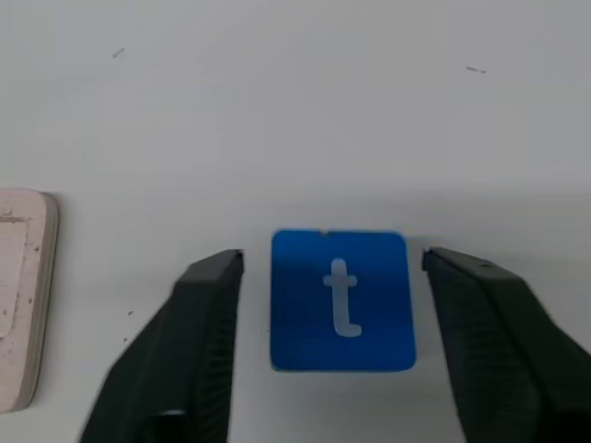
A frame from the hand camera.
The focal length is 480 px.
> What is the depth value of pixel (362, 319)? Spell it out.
Eleven centimetres.
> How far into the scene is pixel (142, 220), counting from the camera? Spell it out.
Fourteen centimetres.
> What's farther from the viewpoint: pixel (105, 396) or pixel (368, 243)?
Pixel (368, 243).
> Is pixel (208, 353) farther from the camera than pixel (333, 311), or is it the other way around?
Pixel (333, 311).
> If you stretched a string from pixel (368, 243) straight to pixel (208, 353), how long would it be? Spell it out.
Six centimetres.
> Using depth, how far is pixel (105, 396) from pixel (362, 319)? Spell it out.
Six centimetres.
